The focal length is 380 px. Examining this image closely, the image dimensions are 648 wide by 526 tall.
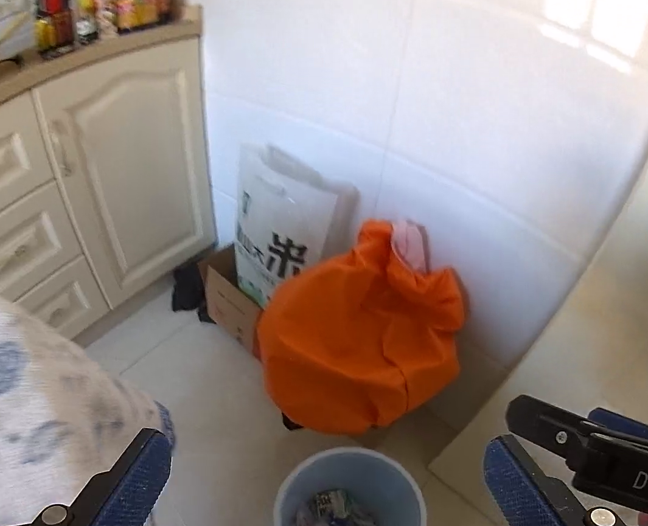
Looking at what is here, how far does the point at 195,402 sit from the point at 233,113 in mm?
708

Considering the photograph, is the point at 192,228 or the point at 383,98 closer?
the point at 383,98

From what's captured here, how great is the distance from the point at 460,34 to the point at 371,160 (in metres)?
0.28

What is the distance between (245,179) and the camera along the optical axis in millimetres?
753

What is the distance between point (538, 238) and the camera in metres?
0.51

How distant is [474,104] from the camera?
0.48m

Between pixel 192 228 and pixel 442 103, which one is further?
pixel 192 228

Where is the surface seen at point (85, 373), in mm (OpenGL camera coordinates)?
(-159, -66, -208)

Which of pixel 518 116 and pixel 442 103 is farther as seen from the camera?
pixel 442 103

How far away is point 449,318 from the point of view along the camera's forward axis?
60.2cm

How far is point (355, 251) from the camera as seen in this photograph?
2.031ft

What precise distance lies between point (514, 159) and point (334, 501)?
0.70 metres

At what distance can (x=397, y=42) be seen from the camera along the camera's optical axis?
19.92 inches

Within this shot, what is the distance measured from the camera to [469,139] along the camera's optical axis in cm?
51.5

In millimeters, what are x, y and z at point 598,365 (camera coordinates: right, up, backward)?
(354, -115, -382)

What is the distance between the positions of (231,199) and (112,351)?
543mm

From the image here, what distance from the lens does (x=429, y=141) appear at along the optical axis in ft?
1.85

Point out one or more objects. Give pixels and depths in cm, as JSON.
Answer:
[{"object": "cardboard box", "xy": [230, 301], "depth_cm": 91.1}, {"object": "white printed sack", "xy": [282, 225], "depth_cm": 72.2}, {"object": "orange bag", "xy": [361, 334], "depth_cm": 62.5}, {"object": "pale blue trash bin", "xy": [388, 477], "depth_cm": 56.0}]
